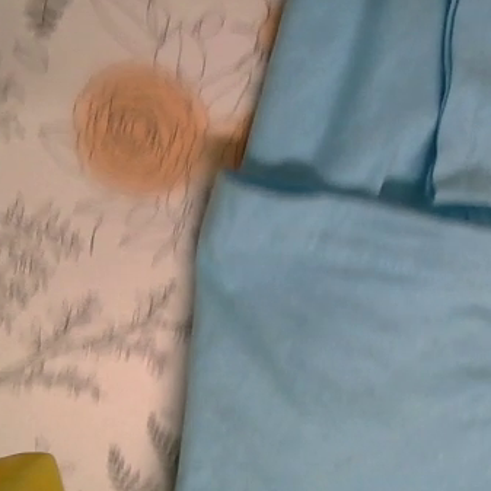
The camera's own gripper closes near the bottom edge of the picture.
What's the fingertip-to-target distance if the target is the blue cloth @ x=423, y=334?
The gap is 14.0 cm.
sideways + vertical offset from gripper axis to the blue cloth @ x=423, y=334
You'd move 4.3 cm right and 5.1 cm down.
